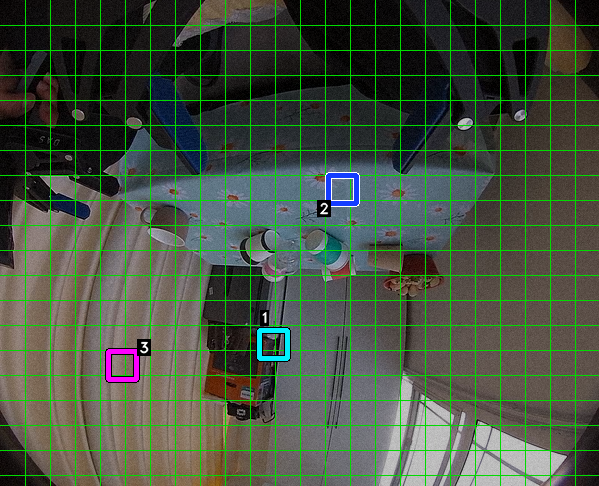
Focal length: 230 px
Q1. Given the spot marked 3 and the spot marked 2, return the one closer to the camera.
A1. spot marked 2

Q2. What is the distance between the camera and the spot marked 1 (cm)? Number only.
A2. 170.7

